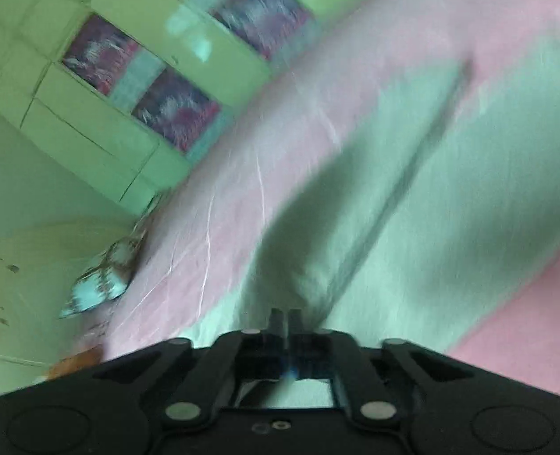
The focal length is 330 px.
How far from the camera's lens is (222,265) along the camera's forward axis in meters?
0.505

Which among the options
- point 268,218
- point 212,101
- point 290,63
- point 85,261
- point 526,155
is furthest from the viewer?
point 212,101

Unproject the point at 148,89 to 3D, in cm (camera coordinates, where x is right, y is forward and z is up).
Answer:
(-77.1, 171.3, 81.6)

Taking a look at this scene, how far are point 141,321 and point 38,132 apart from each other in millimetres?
1864

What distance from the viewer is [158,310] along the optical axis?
2.108 feet

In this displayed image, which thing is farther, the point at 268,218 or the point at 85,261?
the point at 85,261

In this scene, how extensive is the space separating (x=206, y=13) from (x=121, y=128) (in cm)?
85.3

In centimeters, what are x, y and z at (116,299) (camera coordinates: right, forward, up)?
(-59.1, 107.2, -25.6)

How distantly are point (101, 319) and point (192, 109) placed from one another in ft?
4.242

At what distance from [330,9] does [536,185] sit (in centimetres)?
185.3

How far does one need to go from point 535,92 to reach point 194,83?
184.8 cm

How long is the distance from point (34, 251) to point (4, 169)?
0.632 meters

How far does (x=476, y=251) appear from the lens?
174 mm

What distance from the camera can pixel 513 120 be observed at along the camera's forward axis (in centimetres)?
19.2

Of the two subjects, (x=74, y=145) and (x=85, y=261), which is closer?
(x=85, y=261)

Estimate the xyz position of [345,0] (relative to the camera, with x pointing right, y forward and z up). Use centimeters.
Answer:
(36.5, 153.0, 129.1)

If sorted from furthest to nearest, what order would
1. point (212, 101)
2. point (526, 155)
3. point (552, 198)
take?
point (212, 101) → point (526, 155) → point (552, 198)

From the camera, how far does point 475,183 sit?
0.197 m

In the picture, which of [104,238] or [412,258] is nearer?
[412,258]

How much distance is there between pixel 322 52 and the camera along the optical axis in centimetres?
83.0

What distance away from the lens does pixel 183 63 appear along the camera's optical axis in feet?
5.455

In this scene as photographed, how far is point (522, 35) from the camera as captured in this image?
21.8 cm

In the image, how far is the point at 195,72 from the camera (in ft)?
5.590
